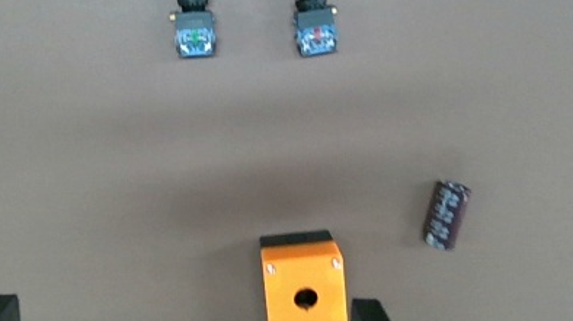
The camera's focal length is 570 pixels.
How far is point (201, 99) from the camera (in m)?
0.541
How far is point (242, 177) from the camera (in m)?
0.554
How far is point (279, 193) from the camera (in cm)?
55.6
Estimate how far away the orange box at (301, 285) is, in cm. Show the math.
Physical size ≈ 7.0 cm
Edges: (265, 290), (343, 281)
Size in the image = sqrt((343 - 265)^2 + (290 - 281)^2) = 79 px
Distance = focal length * physical size / size in the image = 570 * 7.0 / 79 = 50.5 cm
